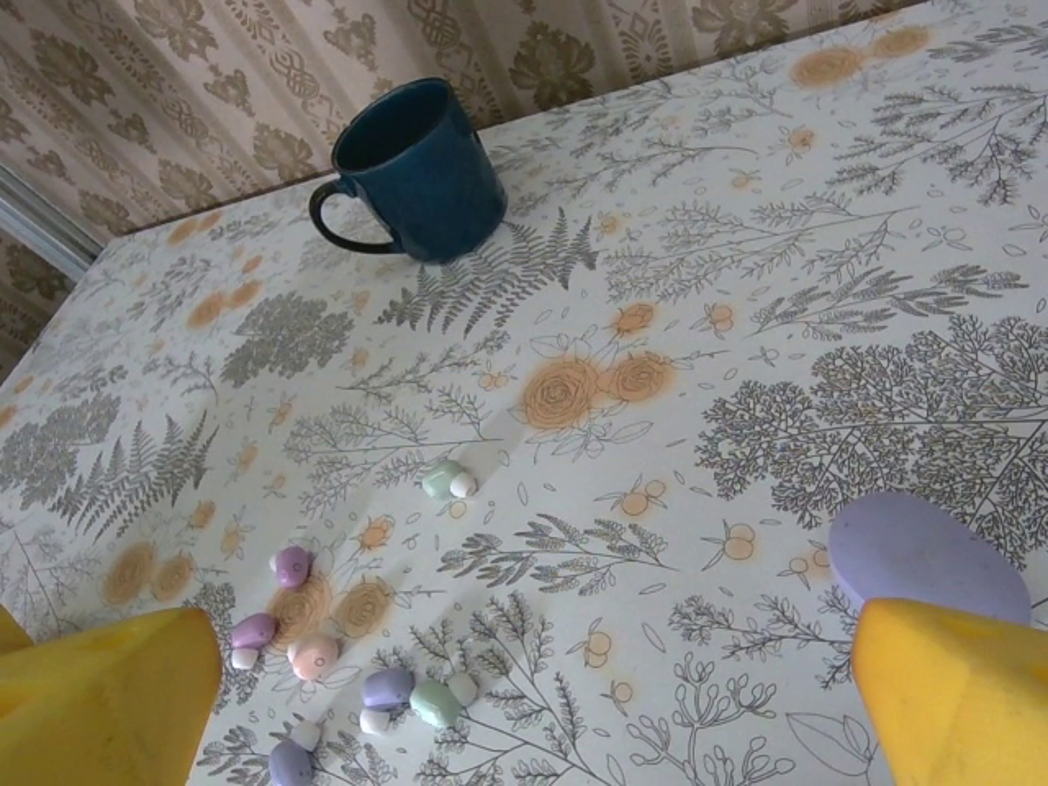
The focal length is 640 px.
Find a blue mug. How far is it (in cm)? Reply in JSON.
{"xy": [410, 154], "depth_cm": 36.8}
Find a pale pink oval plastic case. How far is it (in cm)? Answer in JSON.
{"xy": [896, 547], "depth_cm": 20.3}
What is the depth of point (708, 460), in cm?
27.6
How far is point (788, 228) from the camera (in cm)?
33.1
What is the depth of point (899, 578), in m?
0.198
